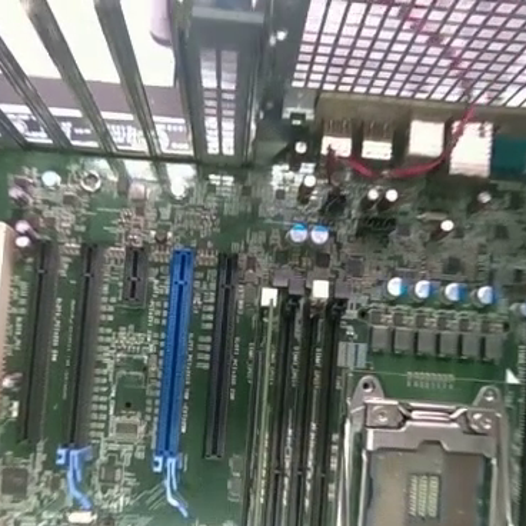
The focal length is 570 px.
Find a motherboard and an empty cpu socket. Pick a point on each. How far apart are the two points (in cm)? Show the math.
Motherboard: at (140, 372), depth ≈ 25.3 cm
Empty cpu socket: at (423, 493), depth ≈ 25.0 cm
Gap in the image plane ≈ 13.8 cm
Depth gap = 25.3 - 25.0 = 0.3 cm
Distance = √(gap in the image plane² + depth gap²) = √(13.8² + 0.3²) = 13.8 cm
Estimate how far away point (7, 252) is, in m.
0.245
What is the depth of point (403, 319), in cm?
25.7
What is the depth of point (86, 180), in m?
0.257
